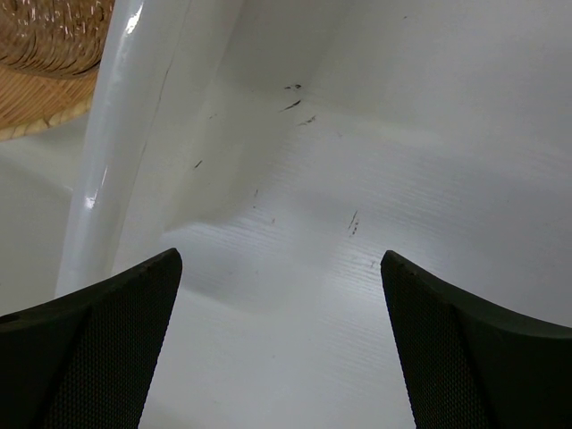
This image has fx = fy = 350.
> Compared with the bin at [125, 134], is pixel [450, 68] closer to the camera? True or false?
false
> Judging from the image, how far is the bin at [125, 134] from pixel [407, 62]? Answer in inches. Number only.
6.3
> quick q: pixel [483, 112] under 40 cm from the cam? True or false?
true
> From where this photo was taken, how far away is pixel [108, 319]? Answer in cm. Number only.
9.1
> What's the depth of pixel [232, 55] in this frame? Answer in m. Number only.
0.221
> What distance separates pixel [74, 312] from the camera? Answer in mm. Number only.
81
